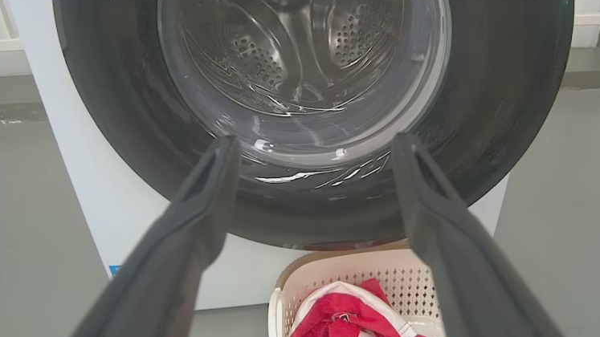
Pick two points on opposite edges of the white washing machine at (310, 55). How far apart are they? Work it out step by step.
Real span ≈ 56.8 cm
Edges: (28, 55), (566, 55)
Apparent span = 566 - 28 = 538 px
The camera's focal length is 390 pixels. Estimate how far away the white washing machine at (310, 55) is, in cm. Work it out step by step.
Distance from the camera = focal length × real span / apparent span = 390 × 56.8 / 538 = 41.2 cm
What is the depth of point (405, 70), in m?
0.484
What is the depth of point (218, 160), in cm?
10.0
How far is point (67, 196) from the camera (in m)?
0.952
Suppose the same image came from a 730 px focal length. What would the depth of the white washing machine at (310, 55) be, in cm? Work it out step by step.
Distance from the camera = focal length × real span / apparent span = 730 × 56.8 / 538 = 77.1 cm
